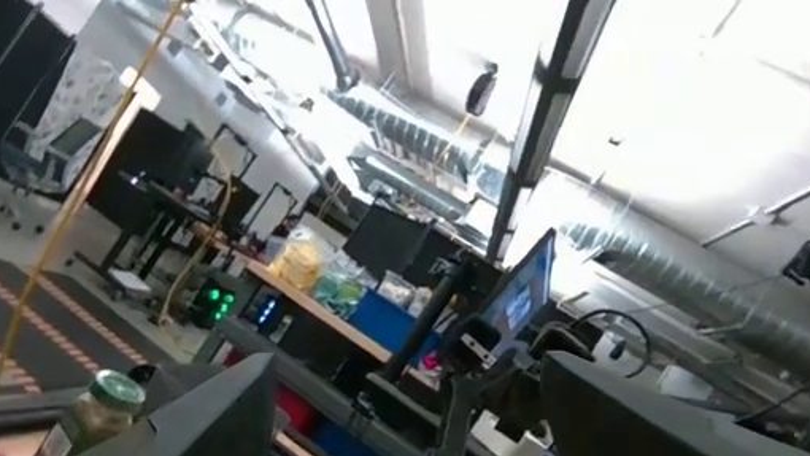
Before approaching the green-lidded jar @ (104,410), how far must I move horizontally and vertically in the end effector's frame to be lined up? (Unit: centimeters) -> 21.3 centimeters left, 17.7 centimeters down
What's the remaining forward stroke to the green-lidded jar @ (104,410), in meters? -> about 0.259 meters
